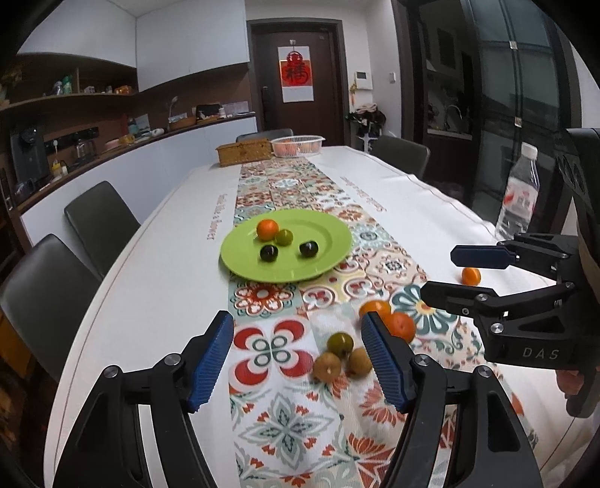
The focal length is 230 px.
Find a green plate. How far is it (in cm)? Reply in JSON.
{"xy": [240, 248], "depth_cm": 38.1}
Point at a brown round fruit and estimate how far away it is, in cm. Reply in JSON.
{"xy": [328, 365], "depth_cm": 19.0}
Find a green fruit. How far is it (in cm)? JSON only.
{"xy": [340, 343], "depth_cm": 21.1}
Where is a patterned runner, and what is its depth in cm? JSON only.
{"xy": [305, 433], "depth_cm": 15.7}
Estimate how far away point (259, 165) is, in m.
0.93
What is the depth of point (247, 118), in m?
1.67
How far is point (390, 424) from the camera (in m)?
0.15
